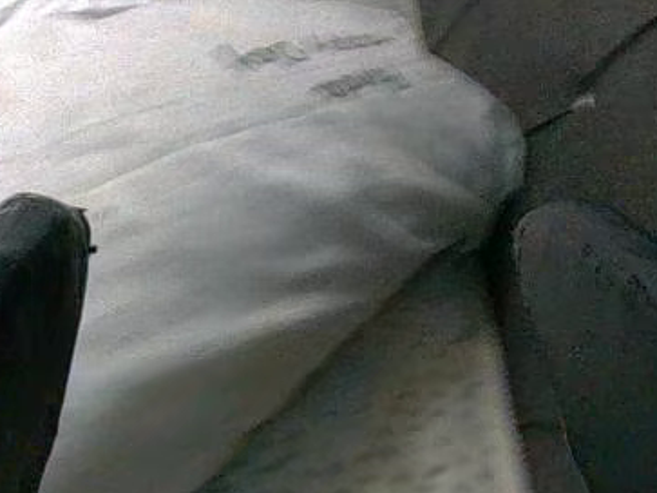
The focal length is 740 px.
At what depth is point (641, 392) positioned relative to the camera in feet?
0.262

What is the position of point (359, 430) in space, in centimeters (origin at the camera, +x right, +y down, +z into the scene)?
(1.7, 10.7, 45.2)

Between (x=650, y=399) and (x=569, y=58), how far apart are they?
497 millimetres

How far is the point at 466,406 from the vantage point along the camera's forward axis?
49.0 centimetres

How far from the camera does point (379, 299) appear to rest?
445 millimetres

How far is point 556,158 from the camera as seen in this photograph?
521 millimetres

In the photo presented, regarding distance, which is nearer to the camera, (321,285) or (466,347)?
(321,285)

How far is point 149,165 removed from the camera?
1.139 ft

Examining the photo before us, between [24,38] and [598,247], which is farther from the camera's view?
[24,38]

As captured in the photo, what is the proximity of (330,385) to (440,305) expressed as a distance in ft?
0.406

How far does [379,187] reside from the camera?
433mm

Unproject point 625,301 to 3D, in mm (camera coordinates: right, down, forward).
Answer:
(31, 5, 82)

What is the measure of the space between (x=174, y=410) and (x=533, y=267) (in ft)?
0.735

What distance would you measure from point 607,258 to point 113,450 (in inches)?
9.19

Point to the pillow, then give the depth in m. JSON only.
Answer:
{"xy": [266, 185], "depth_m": 0.374}

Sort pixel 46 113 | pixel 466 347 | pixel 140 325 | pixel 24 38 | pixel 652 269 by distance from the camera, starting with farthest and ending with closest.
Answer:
1. pixel 466 347
2. pixel 24 38
3. pixel 46 113
4. pixel 140 325
5. pixel 652 269

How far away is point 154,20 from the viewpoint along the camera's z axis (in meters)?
0.462

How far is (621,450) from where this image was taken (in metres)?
0.084
